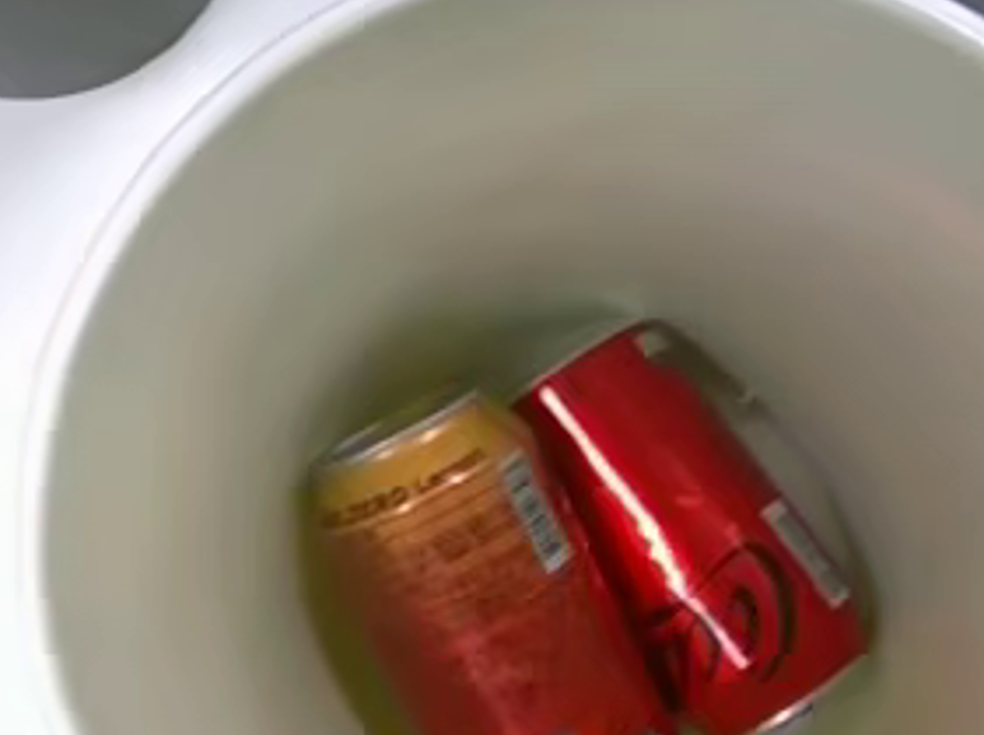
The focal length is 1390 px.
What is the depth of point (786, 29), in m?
0.252
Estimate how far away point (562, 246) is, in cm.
36.7
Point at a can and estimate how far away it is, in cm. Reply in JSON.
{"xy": [484, 607], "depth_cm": 35.8}
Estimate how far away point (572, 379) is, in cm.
39.1
